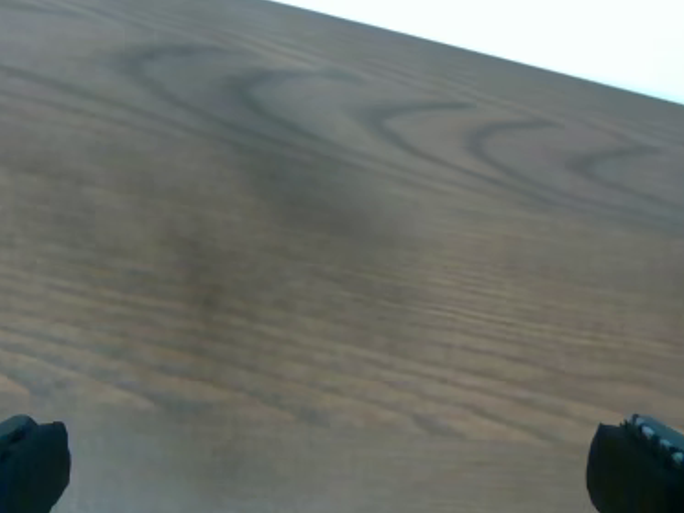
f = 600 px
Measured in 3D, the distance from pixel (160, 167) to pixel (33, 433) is 0.357 m.
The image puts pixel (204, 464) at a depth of 0.359 m.
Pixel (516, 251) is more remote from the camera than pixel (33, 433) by 0.392 m.
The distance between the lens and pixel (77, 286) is 0.377 m.
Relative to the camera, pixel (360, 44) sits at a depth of 0.520 m.
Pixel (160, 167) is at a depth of 0.424 m.
